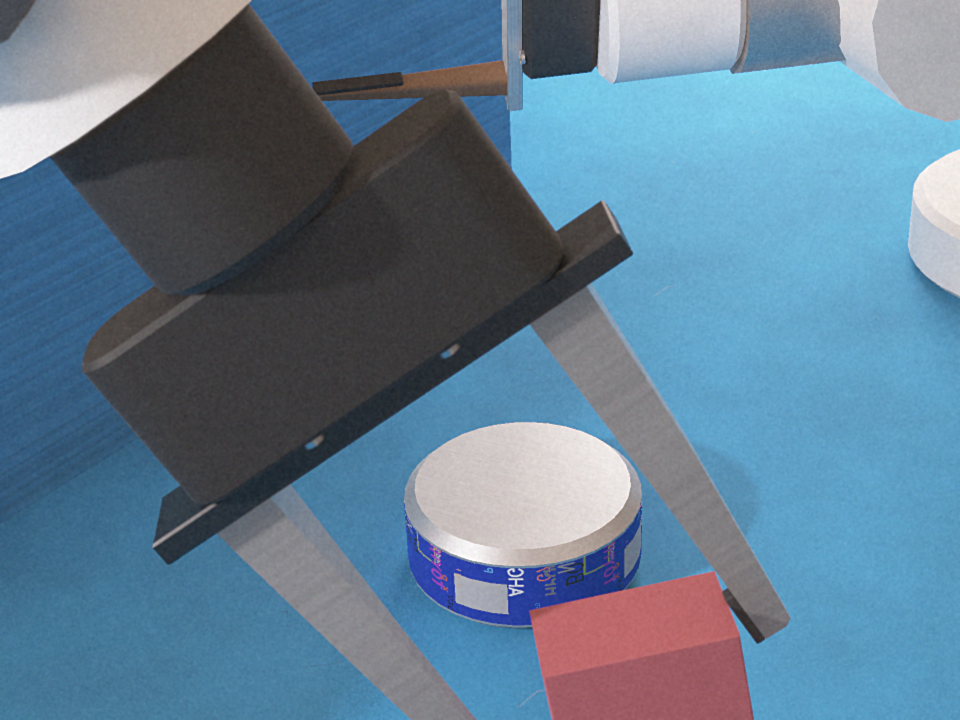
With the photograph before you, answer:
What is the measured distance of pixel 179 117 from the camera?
1.089 ft

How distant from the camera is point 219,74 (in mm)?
334

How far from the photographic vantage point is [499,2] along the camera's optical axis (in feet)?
2.77

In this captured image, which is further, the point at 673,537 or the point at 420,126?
the point at 673,537

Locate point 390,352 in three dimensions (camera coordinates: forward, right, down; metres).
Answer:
(0.362, -0.018, -0.002)

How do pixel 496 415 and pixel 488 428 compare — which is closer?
pixel 488 428

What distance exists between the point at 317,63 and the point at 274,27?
0.03 metres

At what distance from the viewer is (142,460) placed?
72.8cm

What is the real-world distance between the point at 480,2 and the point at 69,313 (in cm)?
25.8

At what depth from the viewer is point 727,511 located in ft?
1.29

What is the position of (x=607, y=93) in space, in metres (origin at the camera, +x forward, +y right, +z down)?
(1.018, 0.072, -0.150)

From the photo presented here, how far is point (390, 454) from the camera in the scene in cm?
72.4

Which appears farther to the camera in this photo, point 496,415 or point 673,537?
point 496,415

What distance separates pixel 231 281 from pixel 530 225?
0.06 m

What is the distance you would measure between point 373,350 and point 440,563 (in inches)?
10.75

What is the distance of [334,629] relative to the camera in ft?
1.30

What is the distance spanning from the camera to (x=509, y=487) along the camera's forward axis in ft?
2.11
